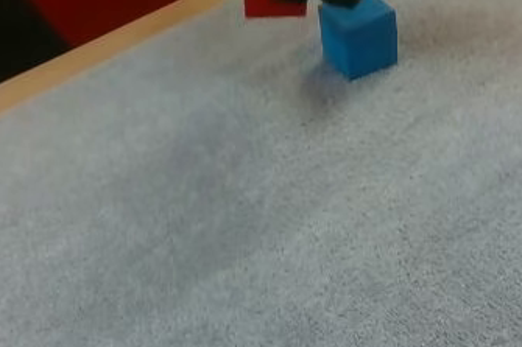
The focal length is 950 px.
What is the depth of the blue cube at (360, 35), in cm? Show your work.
Actual size ≈ 5.4 cm
Edges: (322, 45), (396, 26)
Size in pixels = √((396 - 322)² + (45 - 26)²) = 76 px
Distance = focal length · actual size / size in pixels = 950 · 5.4 / 76 = 67.5 cm
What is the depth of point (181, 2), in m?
0.76
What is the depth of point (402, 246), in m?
0.54
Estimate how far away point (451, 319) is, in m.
0.50
